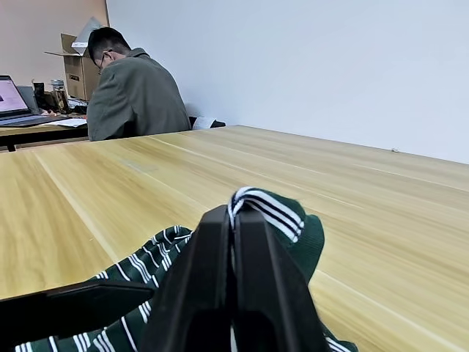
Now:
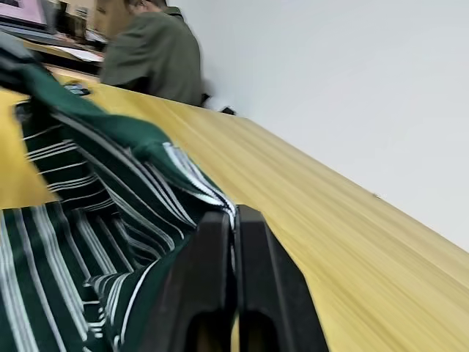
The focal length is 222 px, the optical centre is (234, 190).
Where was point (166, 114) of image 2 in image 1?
[164, 147]
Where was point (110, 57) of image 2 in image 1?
[92, 115]
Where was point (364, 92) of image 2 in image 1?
[345, 56]
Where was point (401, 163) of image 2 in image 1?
[410, 109]
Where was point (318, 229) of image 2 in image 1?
[359, 202]
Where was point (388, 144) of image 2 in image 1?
[389, 96]
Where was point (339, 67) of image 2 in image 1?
[311, 43]
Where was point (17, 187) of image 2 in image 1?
[55, 265]
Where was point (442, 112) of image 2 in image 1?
[431, 45]
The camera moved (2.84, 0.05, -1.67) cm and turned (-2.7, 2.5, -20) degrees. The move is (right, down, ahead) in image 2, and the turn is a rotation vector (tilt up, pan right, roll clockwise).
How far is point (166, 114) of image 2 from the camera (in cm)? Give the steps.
Match in image 1: (164, 147)
Lens distortion: small
With the camera's turn undone = (164, 147) rotated by (2.7, -2.5, 20) degrees = (174, 112)
Disparity in x = 174 - 166 = 8 px, too small to triangulate
Estimated depth ≈ 72.6 cm
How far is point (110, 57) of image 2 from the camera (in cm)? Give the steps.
Match in image 1: (92, 115)
Lens distortion: small
With the camera's turn undone = (92, 115) rotated by (2.7, -2.5, 20) degrees = (113, 53)
Disparity in y = 53 - 57 = -4 px, too small to triangulate
Estimated depth ≈ 84.4 cm
